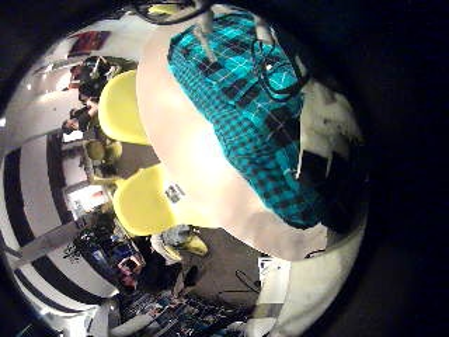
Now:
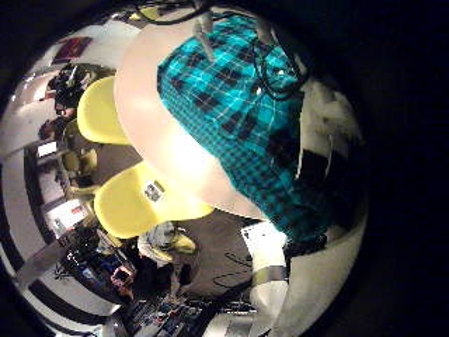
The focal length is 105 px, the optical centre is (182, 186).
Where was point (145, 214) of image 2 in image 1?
[162, 214]
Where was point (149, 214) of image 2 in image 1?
[166, 214]
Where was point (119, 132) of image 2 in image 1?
[142, 133]
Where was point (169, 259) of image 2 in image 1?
[178, 258]
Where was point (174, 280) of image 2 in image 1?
[180, 279]
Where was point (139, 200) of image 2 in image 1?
[159, 200]
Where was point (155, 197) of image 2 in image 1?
[174, 199]
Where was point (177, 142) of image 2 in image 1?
[206, 160]
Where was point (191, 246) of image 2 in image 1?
[203, 249]
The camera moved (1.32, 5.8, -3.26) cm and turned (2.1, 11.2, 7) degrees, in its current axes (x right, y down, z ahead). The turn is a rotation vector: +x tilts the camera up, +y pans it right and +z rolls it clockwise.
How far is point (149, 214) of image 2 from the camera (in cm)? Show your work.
In image 1: (166, 214)
Lens distortion: small
With the camera's turn undone = (166, 214) rotated by (-2.1, -11.2, -7) degrees = (148, 223)
Shift in y = 223 − 214 = 9 px, too small to triangulate
Depth by eye ≈ 79.6 cm
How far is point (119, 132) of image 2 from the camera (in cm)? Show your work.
In image 1: (142, 133)
Lens distortion: too large to triangulate
Depth by eye ≈ 40.6 cm
